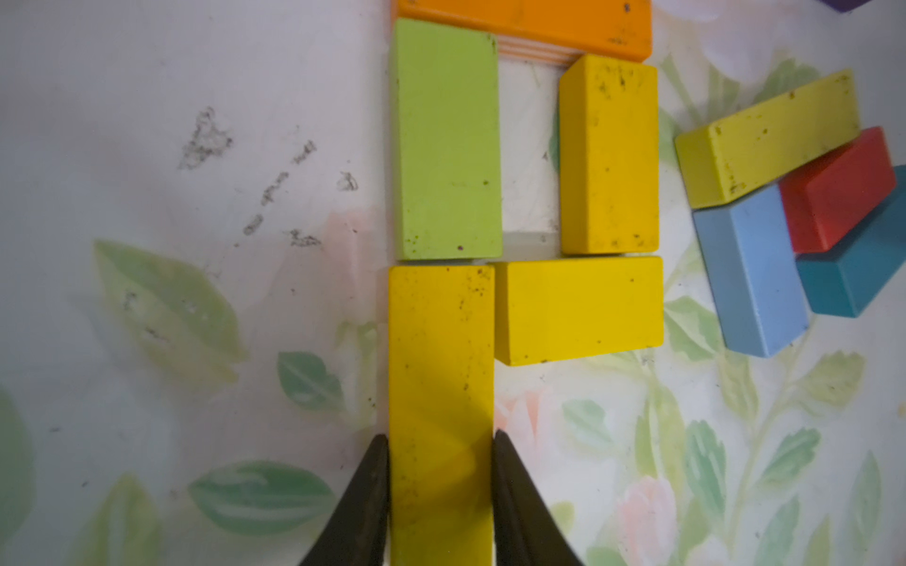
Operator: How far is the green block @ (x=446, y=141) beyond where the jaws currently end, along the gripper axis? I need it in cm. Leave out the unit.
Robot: 3.2
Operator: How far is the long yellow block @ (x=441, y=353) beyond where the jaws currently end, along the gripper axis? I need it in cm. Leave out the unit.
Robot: 0.6
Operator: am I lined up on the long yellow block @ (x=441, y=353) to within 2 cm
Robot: no
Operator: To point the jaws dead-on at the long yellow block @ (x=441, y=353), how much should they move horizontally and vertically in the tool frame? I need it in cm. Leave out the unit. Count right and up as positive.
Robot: -0.1, 3.1
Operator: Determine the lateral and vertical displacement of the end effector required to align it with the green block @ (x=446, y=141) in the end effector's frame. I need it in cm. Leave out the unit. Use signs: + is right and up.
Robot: 0.1, 7.9
